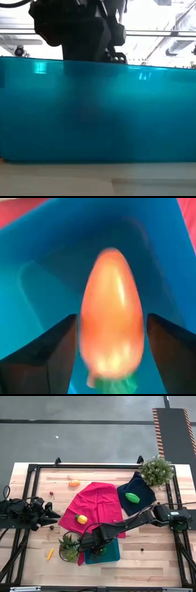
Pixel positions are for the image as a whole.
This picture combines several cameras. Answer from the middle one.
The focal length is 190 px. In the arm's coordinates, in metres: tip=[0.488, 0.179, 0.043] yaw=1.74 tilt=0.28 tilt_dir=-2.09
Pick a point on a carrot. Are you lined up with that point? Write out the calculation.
Carrot: pixel (112, 315)
Going straight down, the gripper lands at: (114, 320)
Error right in the image ≈ 0.000 m
Error up in the image ≈ 0.008 m
Image right, in the arm's axes = (cos(yaw), sin(yaw)) = (cos(1.74), sin(1.74)) = (-0.168, 0.986)
Image up, in the arm's axes = (-sin(yaw), cos(yaw)) = (-0.986, -0.168)
Move = error right * image right + error up * image up = 0.000 * (-0.168, 0.986) + 0.008 * (-0.986, -0.168) = (-0.008, -0.001) m
Target = tip + move = (0.488, 0.179) + (-0.008, -0.001) = (0.480, 0.178) m
Length of the move = sqrt((-0.008)^2 + (-0.001)^2) = 0.008 m
Lined up (within 0.02 m)? 0.008 < 0.02, so yes
